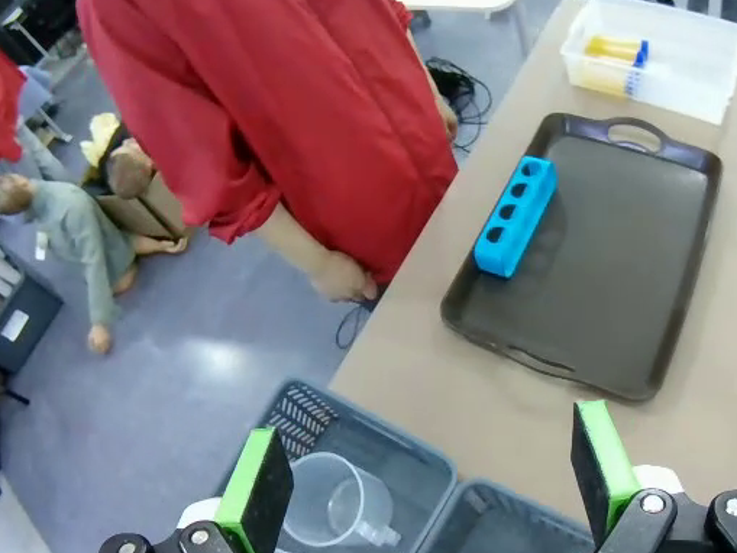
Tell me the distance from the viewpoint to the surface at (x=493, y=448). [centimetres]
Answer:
57.5 cm.
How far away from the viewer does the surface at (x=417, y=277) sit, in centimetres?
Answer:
72.5 cm.
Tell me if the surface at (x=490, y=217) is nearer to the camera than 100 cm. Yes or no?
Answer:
Yes.
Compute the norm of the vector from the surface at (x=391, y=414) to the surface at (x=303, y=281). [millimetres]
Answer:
1382 mm.
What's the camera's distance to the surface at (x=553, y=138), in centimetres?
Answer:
76.0 cm.
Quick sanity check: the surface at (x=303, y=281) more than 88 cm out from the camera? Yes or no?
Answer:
Yes.
